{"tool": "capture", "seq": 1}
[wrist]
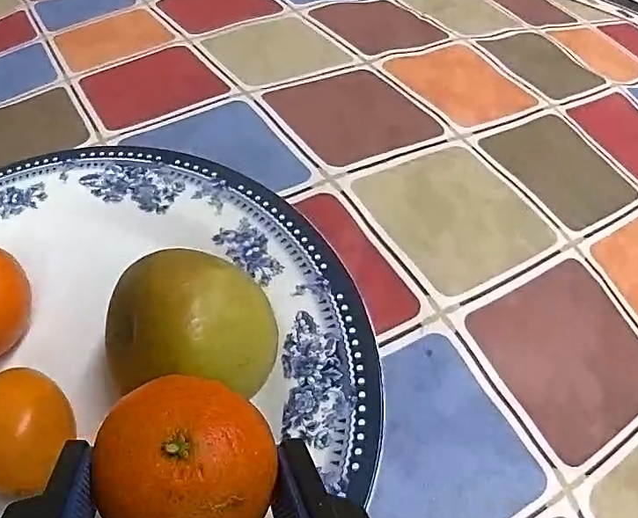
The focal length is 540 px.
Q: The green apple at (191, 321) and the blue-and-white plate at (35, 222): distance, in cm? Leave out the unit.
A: 11.0
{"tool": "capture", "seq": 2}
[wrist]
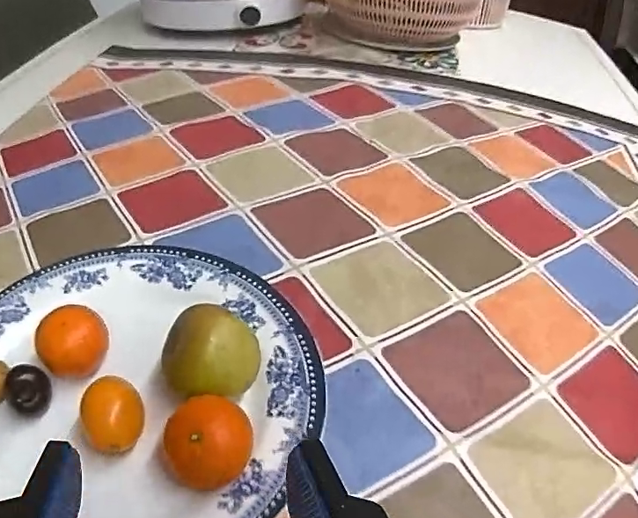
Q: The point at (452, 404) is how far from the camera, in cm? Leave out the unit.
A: 27.7
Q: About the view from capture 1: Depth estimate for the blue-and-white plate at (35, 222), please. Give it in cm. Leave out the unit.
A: 19.6
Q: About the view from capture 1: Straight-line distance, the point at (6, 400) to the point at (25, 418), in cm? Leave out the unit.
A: 0.8
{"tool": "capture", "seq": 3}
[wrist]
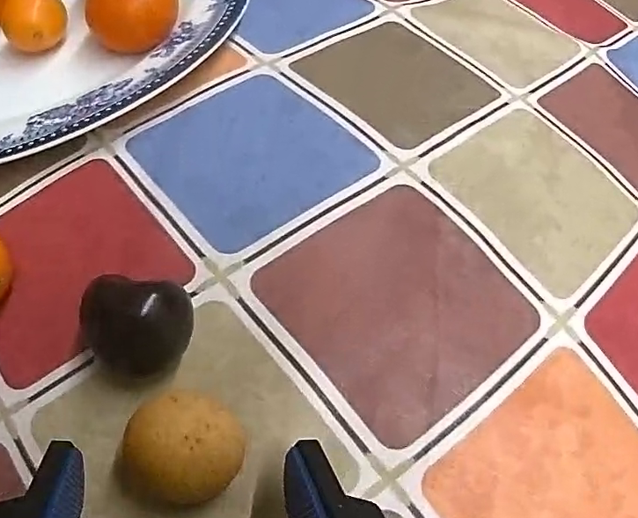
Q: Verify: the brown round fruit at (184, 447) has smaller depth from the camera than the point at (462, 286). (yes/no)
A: yes
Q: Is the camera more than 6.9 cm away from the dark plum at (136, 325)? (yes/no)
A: yes
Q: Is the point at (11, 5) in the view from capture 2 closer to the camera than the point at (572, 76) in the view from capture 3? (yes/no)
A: no
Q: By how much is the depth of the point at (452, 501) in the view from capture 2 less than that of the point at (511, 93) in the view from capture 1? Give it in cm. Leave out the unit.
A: 5.1
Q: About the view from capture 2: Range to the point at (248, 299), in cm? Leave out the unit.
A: 30.7
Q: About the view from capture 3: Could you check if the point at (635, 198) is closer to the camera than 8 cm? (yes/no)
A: no
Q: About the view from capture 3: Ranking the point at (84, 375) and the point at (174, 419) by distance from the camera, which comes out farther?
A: point at (84, 375)
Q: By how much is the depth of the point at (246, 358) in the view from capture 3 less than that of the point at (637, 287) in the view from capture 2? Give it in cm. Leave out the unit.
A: 21.8
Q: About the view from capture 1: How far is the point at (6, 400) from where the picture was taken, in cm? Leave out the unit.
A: 12.3
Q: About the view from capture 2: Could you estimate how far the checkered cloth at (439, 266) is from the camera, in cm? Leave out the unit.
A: 35.9
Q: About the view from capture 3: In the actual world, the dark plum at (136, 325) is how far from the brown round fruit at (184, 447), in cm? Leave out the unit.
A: 3.3
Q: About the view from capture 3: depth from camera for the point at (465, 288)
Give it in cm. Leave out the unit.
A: 16.4
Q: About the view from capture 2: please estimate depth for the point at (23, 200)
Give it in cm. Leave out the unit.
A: 39.4
